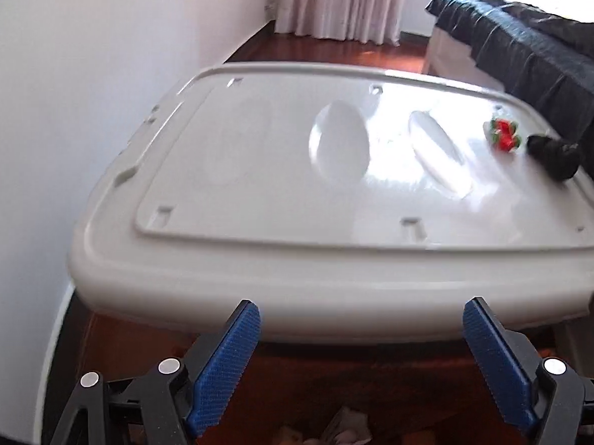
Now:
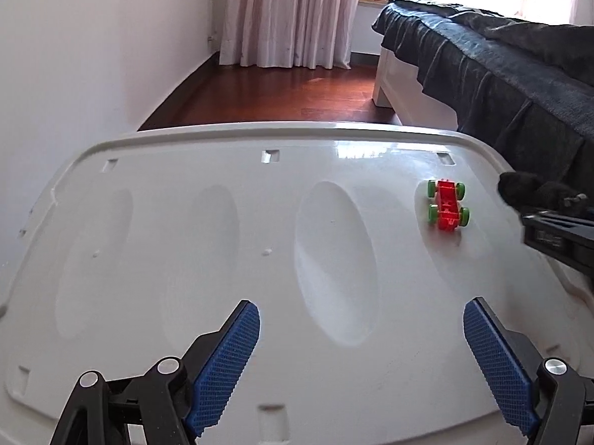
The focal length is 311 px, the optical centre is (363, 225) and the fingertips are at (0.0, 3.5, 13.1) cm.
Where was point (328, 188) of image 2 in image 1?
[423, 115]
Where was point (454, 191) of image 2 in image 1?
[509, 127]
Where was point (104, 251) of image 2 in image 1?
[249, 133]
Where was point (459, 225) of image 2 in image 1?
[513, 147]
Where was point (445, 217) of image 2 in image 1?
[504, 140]
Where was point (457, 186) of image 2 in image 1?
[511, 124]
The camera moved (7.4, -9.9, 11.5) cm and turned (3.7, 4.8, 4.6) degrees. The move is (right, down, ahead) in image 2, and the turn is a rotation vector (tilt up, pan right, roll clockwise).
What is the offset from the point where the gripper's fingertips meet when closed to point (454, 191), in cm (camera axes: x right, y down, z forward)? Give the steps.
Match in image 1: (509, 127)
Lens distortion: too large to triangulate
Depth by eye: about 32.3 cm
Right of the camera: about 9.8 cm
Down from the camera: about -3.7 cm
Offset = (right, down, depth) - fingertips = (9.8, -3.7, 32.3) - (0.0, 3.5, 13.1) = (9.8, -7.2, 19.2) cm
Is that point where the fingertips would close? no
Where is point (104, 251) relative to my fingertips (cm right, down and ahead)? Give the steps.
Match in image 1: (249, 133)
Lens distortion: too large to triangulate
Depth by eye: about 21.2 cm
Right of the camera: about -23.9 cm
Down from the camera: about 2.3 cm
Offset = (right, down, depth) - fingertips = (-23.9, 2.3, 21.2) - (0.0, 3.5, 13.1) = (-23.9, -1.2, 8.1) cm
Is that point where the fingertips would close? no
